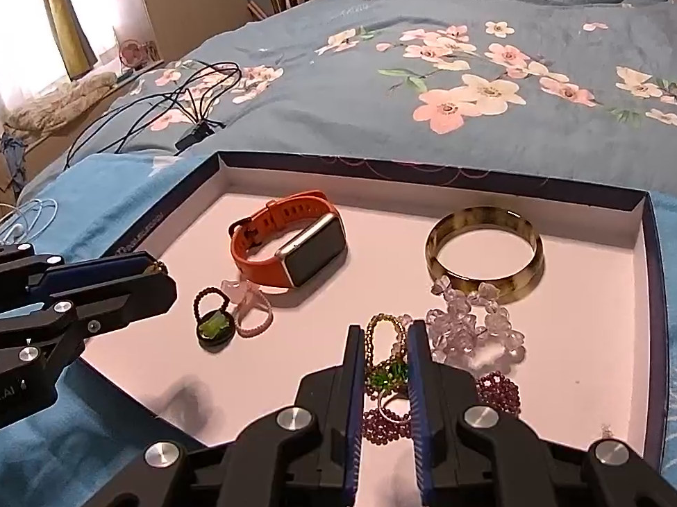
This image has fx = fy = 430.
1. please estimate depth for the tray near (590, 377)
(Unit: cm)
Approx. 16 centimetres.
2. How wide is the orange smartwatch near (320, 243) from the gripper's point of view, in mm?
Approx. 63 millimetres.
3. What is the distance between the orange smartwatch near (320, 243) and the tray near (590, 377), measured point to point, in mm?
Approx. 150 millimetres.
